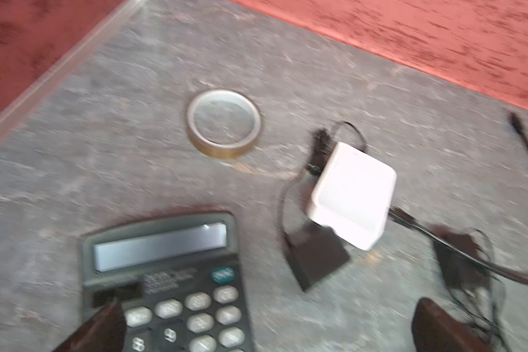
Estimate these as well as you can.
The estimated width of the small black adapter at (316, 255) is 2.1 inches.
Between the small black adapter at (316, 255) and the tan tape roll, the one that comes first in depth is the small black adapter.
